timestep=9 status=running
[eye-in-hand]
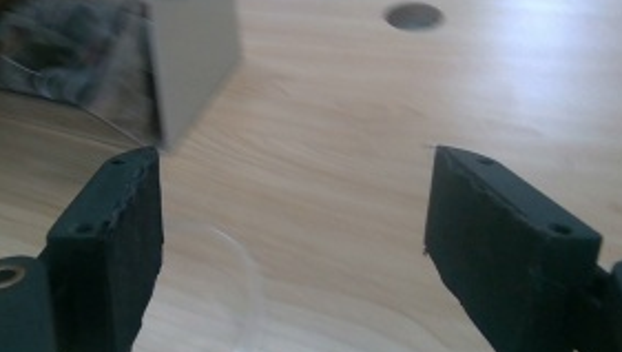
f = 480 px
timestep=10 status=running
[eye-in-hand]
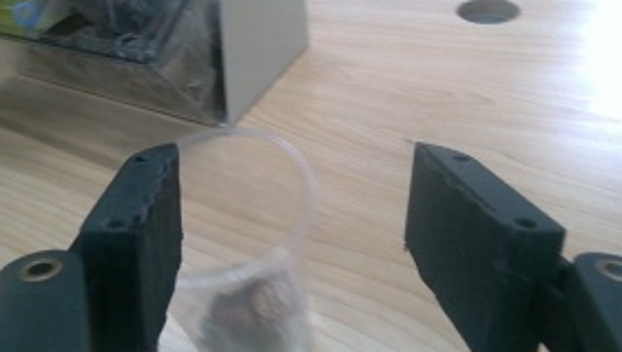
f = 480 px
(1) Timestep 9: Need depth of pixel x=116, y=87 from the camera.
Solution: about 26.7 centimetres
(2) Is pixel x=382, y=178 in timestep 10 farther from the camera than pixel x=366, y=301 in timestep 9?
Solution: yes
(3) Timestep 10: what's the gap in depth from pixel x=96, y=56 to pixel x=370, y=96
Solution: about 7.4 centimetres
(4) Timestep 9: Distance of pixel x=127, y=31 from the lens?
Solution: about 26.0 centimetres
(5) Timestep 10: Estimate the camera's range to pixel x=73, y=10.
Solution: about 34.1 centimetres
